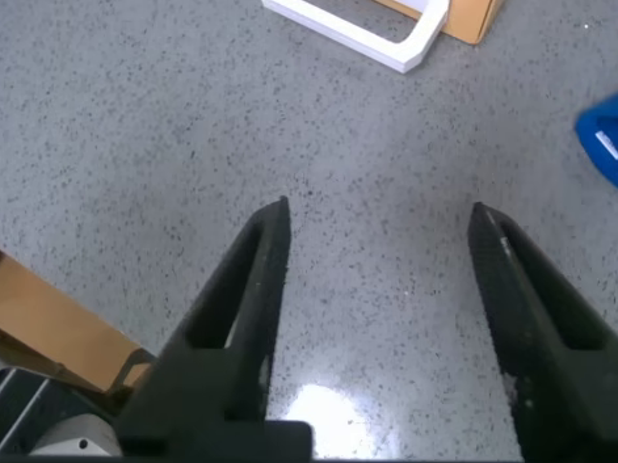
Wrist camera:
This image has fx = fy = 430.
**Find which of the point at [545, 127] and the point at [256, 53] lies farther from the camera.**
the point at [256, 53]

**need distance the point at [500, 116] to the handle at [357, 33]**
0.131 m

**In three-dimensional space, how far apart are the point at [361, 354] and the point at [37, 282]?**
0.310 m

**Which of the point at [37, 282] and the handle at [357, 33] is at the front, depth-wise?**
the handle at [357, 33]

